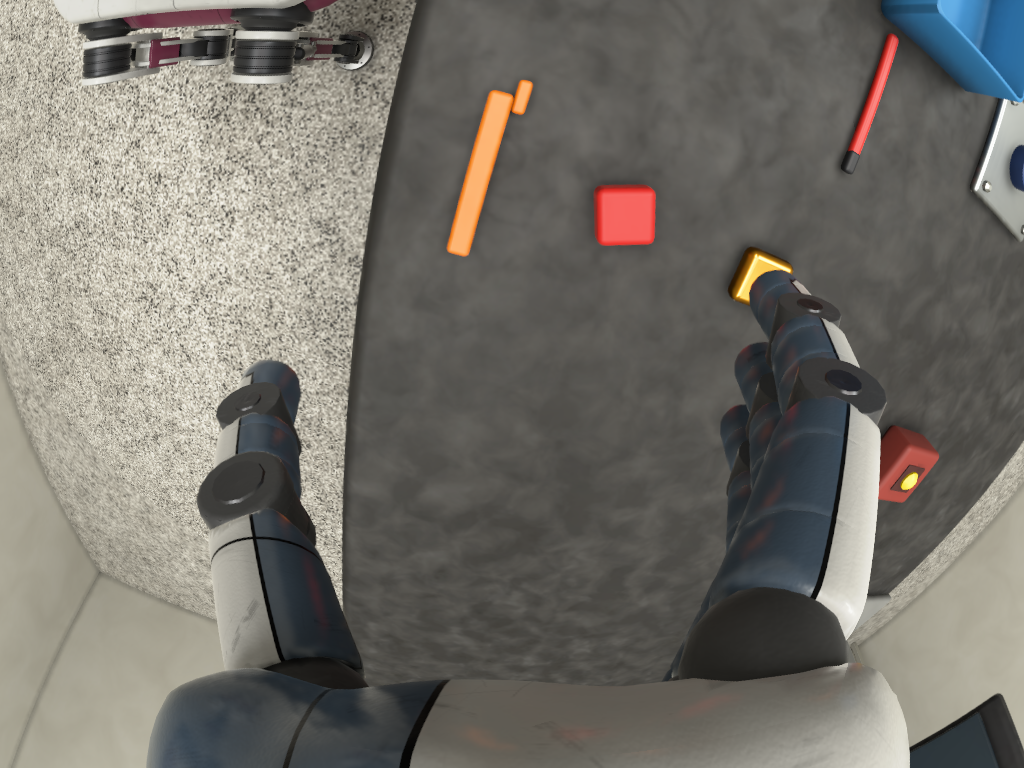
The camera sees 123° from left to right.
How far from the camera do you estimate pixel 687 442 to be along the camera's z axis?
0.477 metres

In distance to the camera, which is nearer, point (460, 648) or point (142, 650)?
point (460, 648)

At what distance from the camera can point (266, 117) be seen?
0.939m

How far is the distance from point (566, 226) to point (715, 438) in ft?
0.909

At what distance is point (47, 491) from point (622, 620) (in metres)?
2.987

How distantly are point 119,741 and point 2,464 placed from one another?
64.93 inches

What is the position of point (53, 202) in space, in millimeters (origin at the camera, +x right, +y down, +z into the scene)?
(-1520, -602, 978)

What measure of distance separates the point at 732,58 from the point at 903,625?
4.153m

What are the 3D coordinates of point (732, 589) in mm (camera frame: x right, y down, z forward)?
(25, 23, 46)

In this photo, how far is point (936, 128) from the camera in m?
0.275

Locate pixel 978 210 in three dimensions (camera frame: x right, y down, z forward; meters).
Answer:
(0.498, -0.185, 0.311)

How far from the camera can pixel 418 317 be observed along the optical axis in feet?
1.308

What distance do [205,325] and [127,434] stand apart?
0.795 meters

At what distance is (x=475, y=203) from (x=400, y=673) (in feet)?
2.940

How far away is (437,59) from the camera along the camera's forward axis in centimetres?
28.2

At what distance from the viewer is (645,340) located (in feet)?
1.346

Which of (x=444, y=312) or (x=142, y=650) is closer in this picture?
(x=444, y=312)

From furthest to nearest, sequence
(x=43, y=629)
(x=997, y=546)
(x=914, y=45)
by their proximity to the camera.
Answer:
(x=997, y=546) → (x=43, y=629) → (x=914, y=45)

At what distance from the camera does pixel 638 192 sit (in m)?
0.318

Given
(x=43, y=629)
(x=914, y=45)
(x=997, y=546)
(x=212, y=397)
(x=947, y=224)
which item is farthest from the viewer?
(x=997, y=546)

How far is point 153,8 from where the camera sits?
374mm

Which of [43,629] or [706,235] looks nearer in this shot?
[706,235]

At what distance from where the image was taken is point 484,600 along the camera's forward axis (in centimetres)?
64.7
